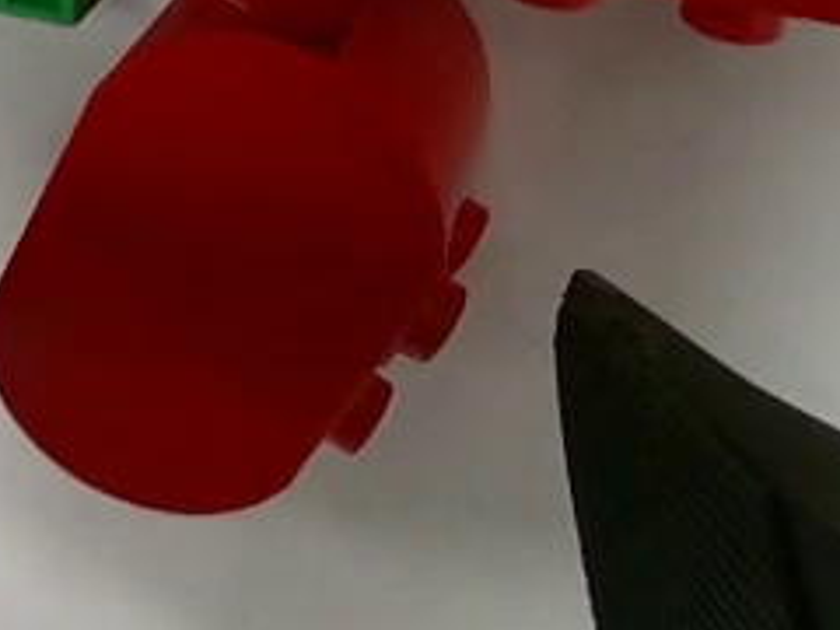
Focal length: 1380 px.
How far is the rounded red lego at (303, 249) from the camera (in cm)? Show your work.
True span ≈ 4.3 cm
Edges: (70, 133), (452, 324)
Span in pixels = √((452 − 70)² + (324 − 133)²) = 427 px
Depth = focal length × true span / span in pixels = 1380 × 4.3 / 427 = 13.9 cm
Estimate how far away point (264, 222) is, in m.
0.132
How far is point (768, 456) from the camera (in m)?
0.094
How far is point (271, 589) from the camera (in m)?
0.201
